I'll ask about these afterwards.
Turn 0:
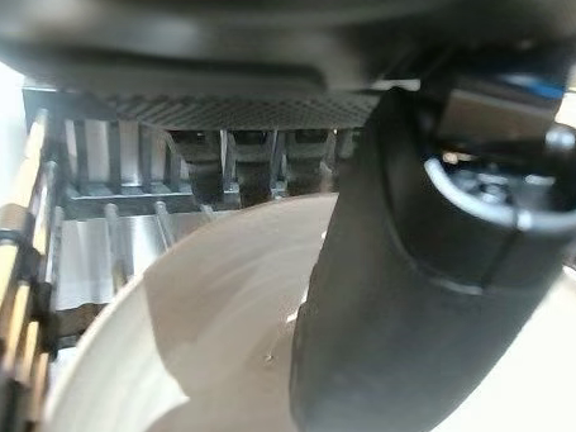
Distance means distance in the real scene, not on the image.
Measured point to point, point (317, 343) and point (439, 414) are 0.029 m apart.
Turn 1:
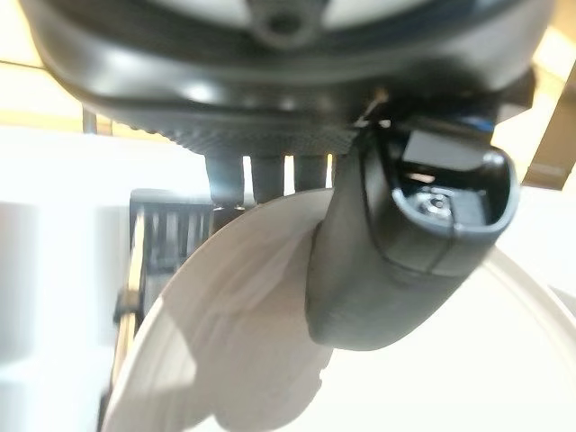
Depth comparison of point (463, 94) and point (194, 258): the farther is point (194, 258).
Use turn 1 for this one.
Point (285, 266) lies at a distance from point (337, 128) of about 0.056 m.
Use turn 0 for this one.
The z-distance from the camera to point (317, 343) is 0.078 m.
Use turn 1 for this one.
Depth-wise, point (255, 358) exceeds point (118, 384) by 0.022 m.
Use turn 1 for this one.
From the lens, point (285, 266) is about 0.104 m away.
